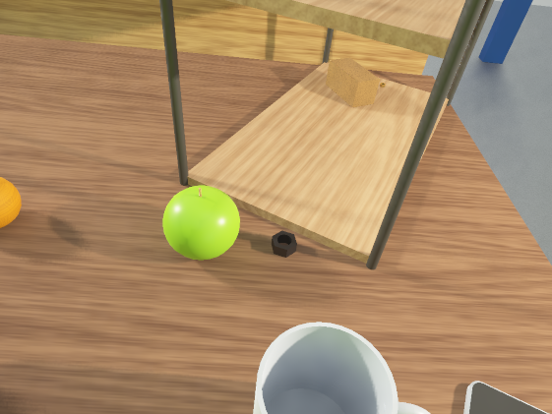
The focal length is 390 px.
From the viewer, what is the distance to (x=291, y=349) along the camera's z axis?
0.887 feet

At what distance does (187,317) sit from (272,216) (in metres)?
0.157

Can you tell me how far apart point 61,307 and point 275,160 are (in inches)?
12.21

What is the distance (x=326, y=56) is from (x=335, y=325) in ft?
2.208

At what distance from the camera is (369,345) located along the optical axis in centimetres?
25.0

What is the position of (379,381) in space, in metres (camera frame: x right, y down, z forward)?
(0.067, 0.112, 0.248)

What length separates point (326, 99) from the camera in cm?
69.1

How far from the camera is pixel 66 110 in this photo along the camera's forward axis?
61.8 centimetres

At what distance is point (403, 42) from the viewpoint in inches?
11.25

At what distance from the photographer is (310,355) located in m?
0.285

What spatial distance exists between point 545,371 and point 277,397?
25.3 centimetres

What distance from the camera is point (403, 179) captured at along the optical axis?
344 mm

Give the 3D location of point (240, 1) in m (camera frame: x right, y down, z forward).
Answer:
(-0.030, -0.173, 0.330)

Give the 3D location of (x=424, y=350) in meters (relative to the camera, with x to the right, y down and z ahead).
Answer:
(0.140, 0.135, 0.363)

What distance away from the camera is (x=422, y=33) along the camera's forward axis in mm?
276

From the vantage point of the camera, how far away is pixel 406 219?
495mm
